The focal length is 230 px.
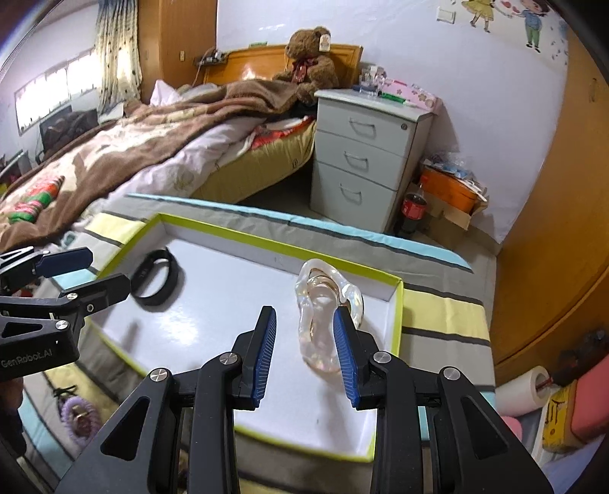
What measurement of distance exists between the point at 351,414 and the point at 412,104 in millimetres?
1065

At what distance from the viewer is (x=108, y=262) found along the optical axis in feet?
0.60

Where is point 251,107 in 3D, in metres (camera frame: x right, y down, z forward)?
(-0.188, -0.544, 0.726)

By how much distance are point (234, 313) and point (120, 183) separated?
0.55 meters

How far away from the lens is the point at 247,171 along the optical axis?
75.3cm

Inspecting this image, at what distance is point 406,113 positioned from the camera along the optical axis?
617 mm

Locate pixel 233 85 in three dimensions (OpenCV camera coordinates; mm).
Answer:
(-334, -818, 876)

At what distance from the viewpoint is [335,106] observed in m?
0.74

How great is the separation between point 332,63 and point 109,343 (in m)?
1.17

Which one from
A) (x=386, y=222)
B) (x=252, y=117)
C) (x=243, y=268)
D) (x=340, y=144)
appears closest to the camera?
(x=243, y=268)

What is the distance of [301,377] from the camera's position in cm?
16.1

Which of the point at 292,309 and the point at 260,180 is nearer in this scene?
the point at 292,309

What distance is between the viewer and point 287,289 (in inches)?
8.54

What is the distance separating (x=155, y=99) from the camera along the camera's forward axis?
128.4 cm

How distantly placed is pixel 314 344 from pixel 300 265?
8.8cm

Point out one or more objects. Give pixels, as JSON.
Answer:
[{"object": "clear bangle packet", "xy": [324, 315]}]

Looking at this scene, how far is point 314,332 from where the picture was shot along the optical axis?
155 mm

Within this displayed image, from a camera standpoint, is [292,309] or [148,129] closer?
[292,309]
